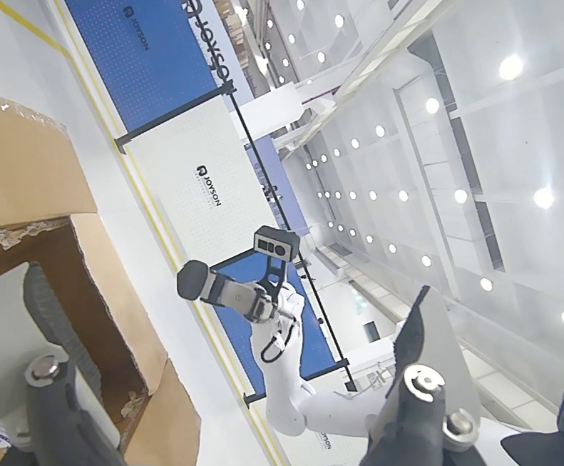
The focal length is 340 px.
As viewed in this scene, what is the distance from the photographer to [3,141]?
28.7 cm

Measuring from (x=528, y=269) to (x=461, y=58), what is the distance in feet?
9.796

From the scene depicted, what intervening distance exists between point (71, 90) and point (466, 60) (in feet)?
15.683

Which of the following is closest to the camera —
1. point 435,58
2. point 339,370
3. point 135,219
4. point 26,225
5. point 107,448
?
point 107,448

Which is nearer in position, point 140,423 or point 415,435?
point 415,435

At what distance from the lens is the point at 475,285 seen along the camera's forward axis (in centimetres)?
589.8

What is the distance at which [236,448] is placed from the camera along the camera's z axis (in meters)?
2.686

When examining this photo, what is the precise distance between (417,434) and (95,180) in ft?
8.806

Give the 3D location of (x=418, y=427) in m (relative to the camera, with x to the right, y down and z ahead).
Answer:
(0.029, 0.041, 0.070)

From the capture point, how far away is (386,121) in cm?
651.9

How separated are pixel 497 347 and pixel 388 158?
3742 millimetres

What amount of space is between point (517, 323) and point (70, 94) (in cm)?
641.6

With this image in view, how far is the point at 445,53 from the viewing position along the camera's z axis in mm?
5122

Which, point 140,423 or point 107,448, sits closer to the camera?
point 107,448

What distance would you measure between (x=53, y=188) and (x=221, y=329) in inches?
124.51

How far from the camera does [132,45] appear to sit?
9.728ft

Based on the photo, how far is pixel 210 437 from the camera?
232.6 centimetres

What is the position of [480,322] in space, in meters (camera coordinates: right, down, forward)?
(3.333, 1.498, 5.874)

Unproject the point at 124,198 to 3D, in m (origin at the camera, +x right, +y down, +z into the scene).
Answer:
(-1.312, -0.292, 2.763)

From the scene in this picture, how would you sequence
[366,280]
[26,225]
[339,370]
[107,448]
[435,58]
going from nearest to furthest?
[107,448]
[26,225]
[339,370]
[435,58]
[366,280]

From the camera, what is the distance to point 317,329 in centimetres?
339.7

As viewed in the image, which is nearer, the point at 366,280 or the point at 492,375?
the point at 492,375

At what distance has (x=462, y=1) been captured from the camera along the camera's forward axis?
4.703m
